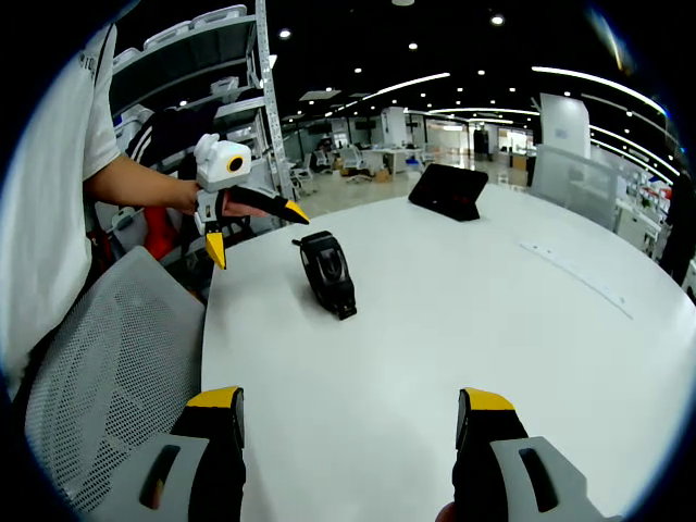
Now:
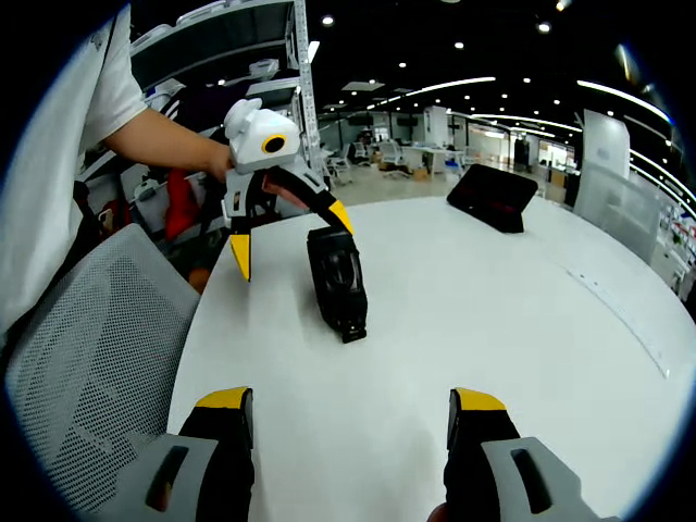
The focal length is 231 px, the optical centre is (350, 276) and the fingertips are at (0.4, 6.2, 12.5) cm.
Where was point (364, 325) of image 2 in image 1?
[354, 303]
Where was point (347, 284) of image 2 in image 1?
[337, 274]
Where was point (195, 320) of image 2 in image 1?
[206, 326]
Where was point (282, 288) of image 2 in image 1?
[280, 288]
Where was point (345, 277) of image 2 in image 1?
[336, 269]
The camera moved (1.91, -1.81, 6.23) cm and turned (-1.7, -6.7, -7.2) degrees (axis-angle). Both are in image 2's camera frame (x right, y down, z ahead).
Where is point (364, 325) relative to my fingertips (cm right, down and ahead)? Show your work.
Same point in image 1: (354, 303)
Lens distortion: small
Without the rotation = (354, 303) rotated by (1.7, 6.7, 7.2) degrees = (378, 298)
Parallax in y = 298 - 325 = -27 px
Pixels from centre = 298 - 276 = 22 px
Depth = (focal length * move down - pixels from centre * move ahead) / parallax = (231 * (-1.81) - 22 * 6.23) / (-27) = (-418.11 - 137.06) / (-27) = -555.17 / (-27) = 20.6 cm
Right of the camera = (x - centre x) * depth / focal length = (364 - 350) * 20.6 / 231 = 1.2 cm
Down from the camera = (y - centre y) * depth / focal length = (325 - 276) * 20.6 / 231 = 4.4 cm
Offset = (right, down, depth) - fingertips = (1.2, 4.4, 20.6) - (0.4, 6.2, 12.5) = (0.8, -1.8, 8.1) cm
Would the fingertips close on that exact spot? no
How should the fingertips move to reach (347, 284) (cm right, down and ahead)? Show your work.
Same point in image 1: (337, 274)
Lens distortion: small
Without the rotation = (337, 274) rotated by (1.7, 6.7, 7.2) degrees = (365, 267)
Parallax in x = 365 - 347 = 18 px
Pixels from centre = 365 - 350 = 15 px
Depth = (focal length * move right - pixels from centre * move ahead) / parallax = (231 * 1.91 - 15 * 6.23) / 18 = (441.21 - 93.45) / 18 = 347.76 / 18 = 19.3 cm
Right of the camera = (x - centre x) * depth / focal length = (347 - 350) * 19.3 / 231 = -0.3 cm
Down from the camera = (y - centre y) * depth / focal length = (284 - 276) * 19.3 / 231 = 0.7 cm
Offset = (right, down, depth) - fingertips = (-0.3, 0.7, 19.3) - (0.4, 6.2, 12.5) = (-0.7, -5.5, 6.8) cm
Would the fingertips close on that exact spot? no
